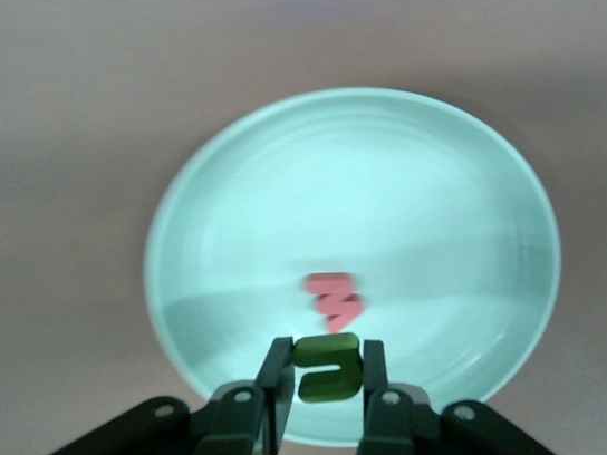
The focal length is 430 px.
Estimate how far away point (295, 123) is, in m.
0.191
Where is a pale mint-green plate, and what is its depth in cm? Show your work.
Location: (382, 185)
Opposite edges: (150, 236), (559, 256)
Apparent size = sqrt((559 - 150)^2 + (256 - 236)^2) = 409 px
Actual size ≈ 19.1 cm
Depth = focal length * actual size / apparent size = 430 * 19.1 / 409 = 20.1 cm
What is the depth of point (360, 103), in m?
0.187
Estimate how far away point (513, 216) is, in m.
0.213
